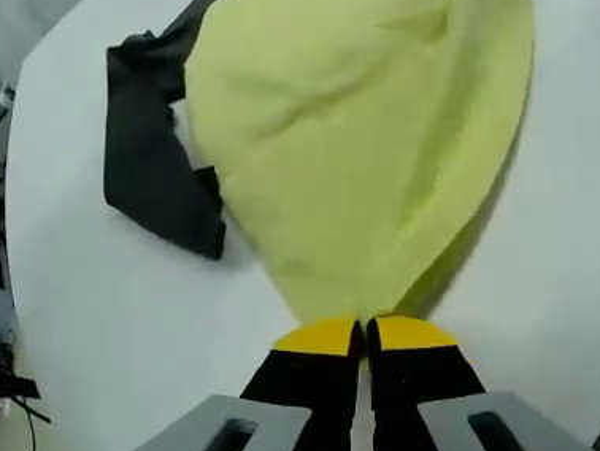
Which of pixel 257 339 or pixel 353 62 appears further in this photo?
pixel 353 62

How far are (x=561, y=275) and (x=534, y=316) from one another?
2.3cm

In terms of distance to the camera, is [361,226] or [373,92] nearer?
[361,226]

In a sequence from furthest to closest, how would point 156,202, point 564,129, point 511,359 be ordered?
1. point 156,202
2. point 564,129
3. point 511,359

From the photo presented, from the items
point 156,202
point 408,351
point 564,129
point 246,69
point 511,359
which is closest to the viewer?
point 408,351

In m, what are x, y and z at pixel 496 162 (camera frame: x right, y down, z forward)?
(0.093, -0.027, 0.139)

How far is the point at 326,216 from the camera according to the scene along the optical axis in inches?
6.22

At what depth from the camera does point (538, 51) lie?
15.4 cm

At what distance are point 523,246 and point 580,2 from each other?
0.227m

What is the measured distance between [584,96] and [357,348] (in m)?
0.188

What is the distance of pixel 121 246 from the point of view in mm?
204

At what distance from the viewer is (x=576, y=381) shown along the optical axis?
96 mm

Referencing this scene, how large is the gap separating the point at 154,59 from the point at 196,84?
7.0 centimetres

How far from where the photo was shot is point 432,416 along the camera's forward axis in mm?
59

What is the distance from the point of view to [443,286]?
133mm

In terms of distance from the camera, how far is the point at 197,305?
0.170m

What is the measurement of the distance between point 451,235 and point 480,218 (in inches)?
0.71

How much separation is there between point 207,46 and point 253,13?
0.167 ft

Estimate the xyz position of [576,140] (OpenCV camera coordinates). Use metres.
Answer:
(0.145, -0.039, 0.129)

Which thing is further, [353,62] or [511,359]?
[353,62]

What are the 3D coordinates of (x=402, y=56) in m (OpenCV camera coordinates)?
(0.061, -0.102, 0.179)

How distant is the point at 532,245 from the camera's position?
12.4 cm

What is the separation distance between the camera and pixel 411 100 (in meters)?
0.164
